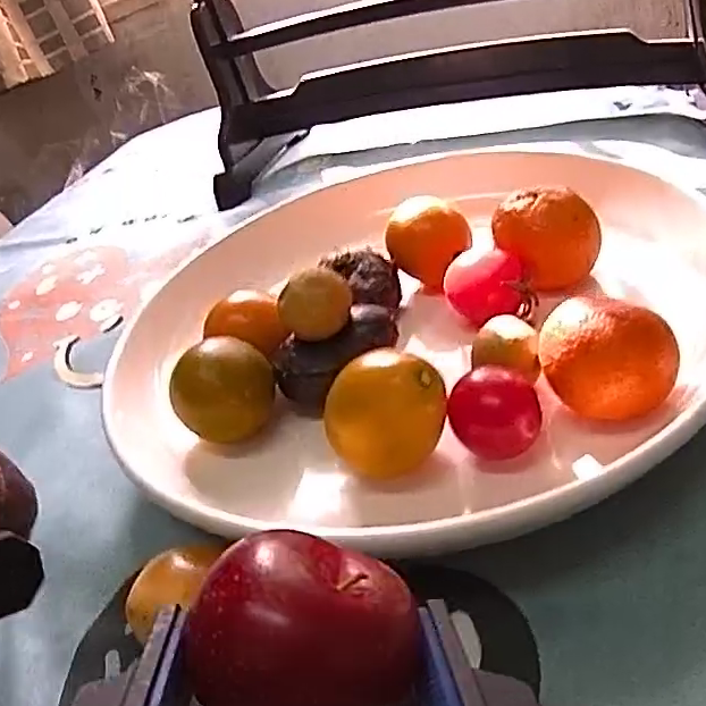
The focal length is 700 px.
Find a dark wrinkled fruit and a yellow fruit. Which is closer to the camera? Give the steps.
Dark wrinkled fruit: at (307, 368), depth ≈ 24.3 cm
Yellow fruit: at (388, 398), depth ≈ 19.6 cm
Depths: 19.6 < 24.3
Closer to the camera: yellow fruit
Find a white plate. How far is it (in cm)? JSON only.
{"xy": [672, 255], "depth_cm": 25.0}
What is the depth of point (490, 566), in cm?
19.1
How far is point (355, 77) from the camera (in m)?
0.449
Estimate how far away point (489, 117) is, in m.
0.453
